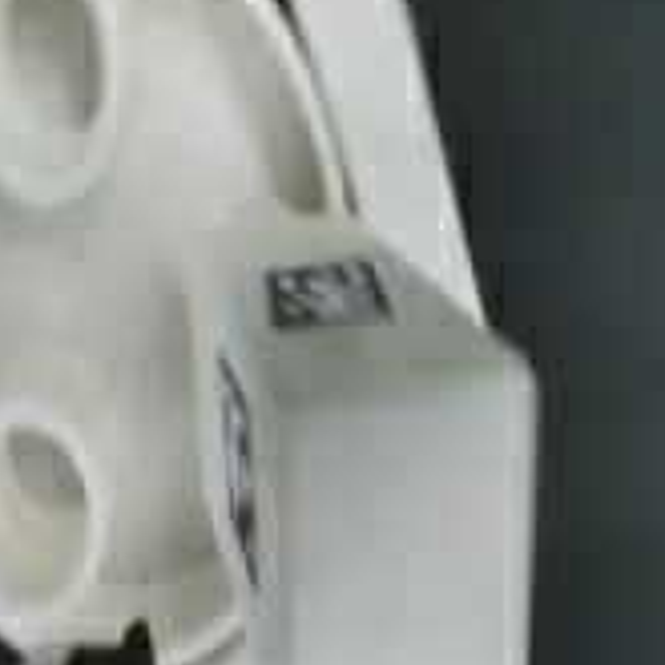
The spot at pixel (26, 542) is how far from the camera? roughly 6.3 in
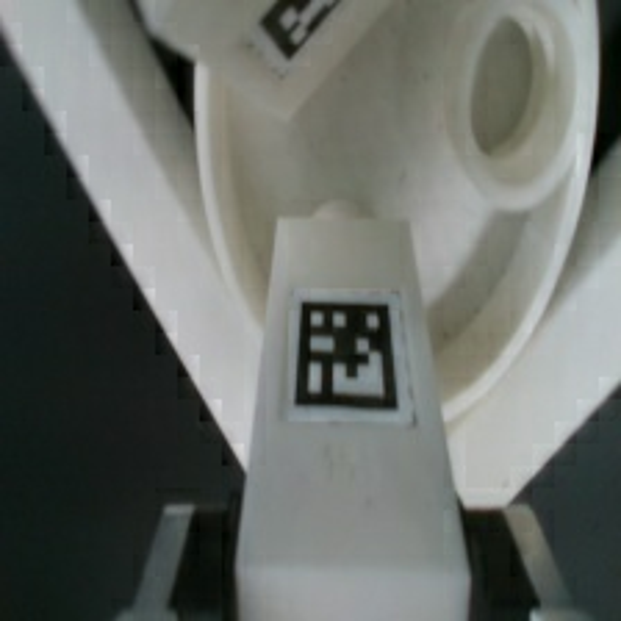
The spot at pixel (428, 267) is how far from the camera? roughly 5.6 in
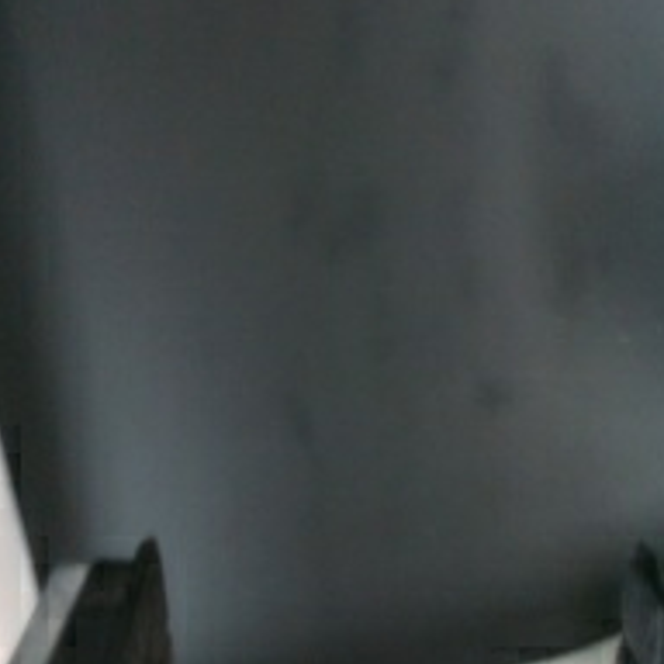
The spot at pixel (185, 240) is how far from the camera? roughly 6.4 in
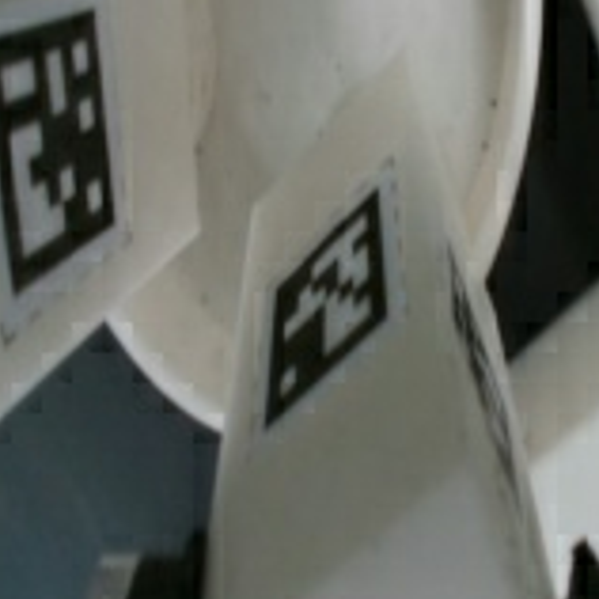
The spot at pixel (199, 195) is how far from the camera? roughly 6.1 in
